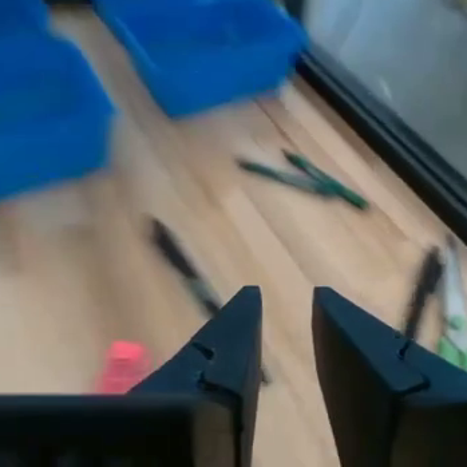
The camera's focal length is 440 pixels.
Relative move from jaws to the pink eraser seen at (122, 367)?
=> left 3 in; down 4 in; forward 5 in
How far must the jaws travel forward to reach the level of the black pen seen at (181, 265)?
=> 7 in
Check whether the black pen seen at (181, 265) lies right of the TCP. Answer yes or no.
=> no
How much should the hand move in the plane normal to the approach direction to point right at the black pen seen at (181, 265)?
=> left 2 in; down 3 in
